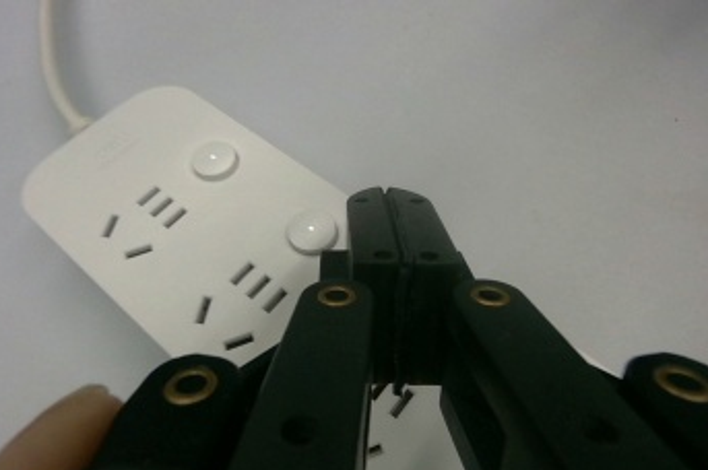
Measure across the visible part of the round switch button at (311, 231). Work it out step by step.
Actual size ≈ 1.5 cm
Endpoints: (290, 245), (333, 219)
Apparent size = √((333 − 290)² + (245 − 219)²) = 50 px
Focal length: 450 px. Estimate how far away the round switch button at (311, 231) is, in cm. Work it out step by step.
Distance from the camera = focal length × actual size / apparent size = 450 × 1.5 / 50 = 13.5 cm
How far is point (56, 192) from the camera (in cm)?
14.2
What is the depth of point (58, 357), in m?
0.14
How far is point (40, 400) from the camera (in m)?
0.14
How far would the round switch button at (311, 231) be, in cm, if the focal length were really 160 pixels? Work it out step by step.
Distance from the camera = focal length × actual size / apparent size = 160 × 1.5 / 50 = 4.8 cm
